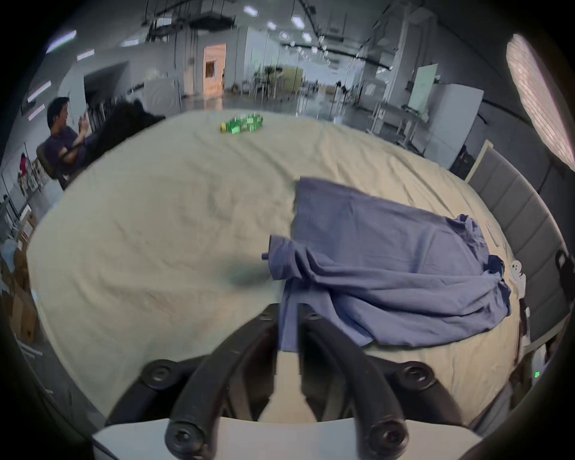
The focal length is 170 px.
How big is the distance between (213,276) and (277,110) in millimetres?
3992

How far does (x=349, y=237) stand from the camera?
23.9 centimetres

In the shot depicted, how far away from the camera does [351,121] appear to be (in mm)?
3254

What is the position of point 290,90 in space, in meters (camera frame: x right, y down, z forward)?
(0.101, -4.896, 4.667)

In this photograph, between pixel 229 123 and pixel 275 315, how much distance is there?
24.02 inches

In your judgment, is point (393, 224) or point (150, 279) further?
point (393, 224)

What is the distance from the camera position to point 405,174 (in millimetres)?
462

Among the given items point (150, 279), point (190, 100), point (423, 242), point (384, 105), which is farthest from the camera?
point (190, 100)

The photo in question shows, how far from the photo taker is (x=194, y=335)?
130mm

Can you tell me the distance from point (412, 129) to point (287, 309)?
4.007 metres

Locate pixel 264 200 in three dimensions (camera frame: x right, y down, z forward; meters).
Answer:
(-0.037, -0.049, 0.269)

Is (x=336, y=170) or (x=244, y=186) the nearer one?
(x=244, y=186)

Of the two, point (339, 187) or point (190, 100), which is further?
point (190, 100)

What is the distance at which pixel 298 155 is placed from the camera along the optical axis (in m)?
0.403

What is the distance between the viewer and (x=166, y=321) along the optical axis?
13.2cm

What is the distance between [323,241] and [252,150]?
0.304 m

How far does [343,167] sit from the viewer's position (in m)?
0.396

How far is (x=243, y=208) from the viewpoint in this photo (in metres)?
0.250

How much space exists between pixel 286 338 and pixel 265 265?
8.5 cm

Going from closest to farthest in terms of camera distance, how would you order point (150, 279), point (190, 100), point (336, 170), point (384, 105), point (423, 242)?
point (150, 279) < point (423, 242) < point (336, 170) < point (384, 105) < point (190, 100)

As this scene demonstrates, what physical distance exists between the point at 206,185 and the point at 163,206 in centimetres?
8.8

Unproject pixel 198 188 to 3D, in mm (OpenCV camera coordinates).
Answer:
(-158, -75, 272)

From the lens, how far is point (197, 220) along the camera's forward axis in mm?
225
